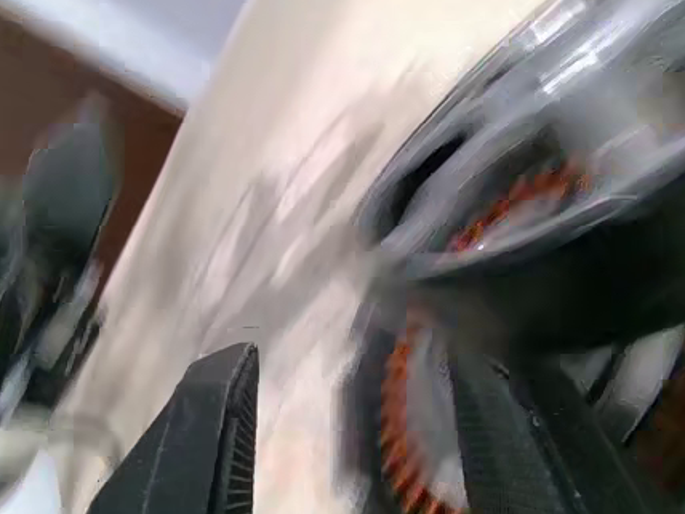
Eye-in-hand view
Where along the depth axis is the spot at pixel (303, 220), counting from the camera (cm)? 29.1 cm
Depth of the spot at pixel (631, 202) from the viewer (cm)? 6.9 cm
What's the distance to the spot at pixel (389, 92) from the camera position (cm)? 27.5 cm
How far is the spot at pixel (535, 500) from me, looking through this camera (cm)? 6.5 cm
